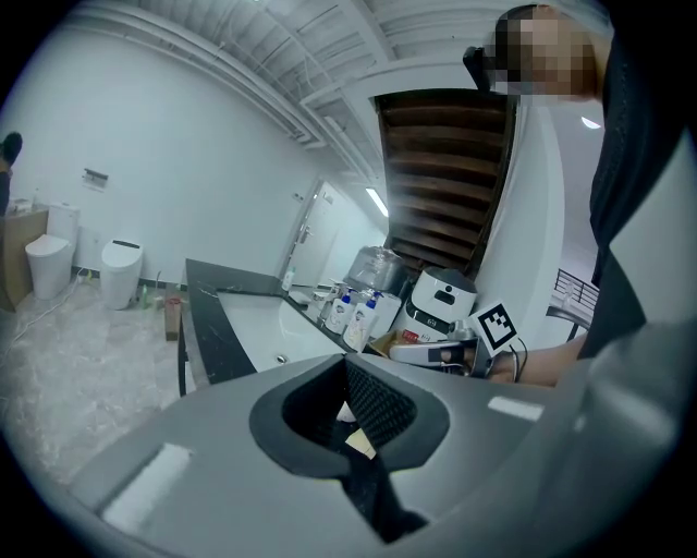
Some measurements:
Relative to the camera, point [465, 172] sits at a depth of 131.1 cm.
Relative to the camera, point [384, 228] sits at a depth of 459.5 cm.
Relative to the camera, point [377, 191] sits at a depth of 303.2 cm.
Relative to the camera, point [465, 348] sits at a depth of 19.4 cm.
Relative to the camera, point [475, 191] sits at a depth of 138.2 cm.
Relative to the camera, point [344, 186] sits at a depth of 336.0 cm.
